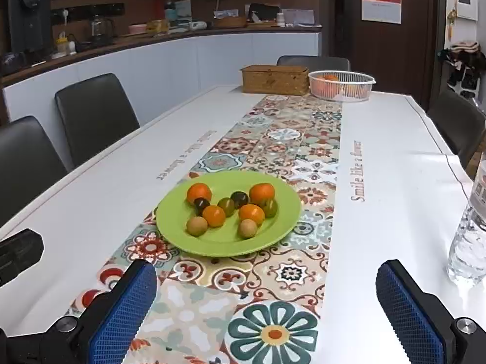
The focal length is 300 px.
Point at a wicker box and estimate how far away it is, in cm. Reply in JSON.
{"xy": [274, 79], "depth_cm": 112.3}
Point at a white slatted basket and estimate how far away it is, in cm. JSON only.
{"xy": [342, 84], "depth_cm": 99.7}
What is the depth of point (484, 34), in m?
1.590
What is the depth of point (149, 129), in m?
0.849
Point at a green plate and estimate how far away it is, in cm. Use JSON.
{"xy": [171, 225], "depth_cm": 41.8}
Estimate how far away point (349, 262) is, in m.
0.367
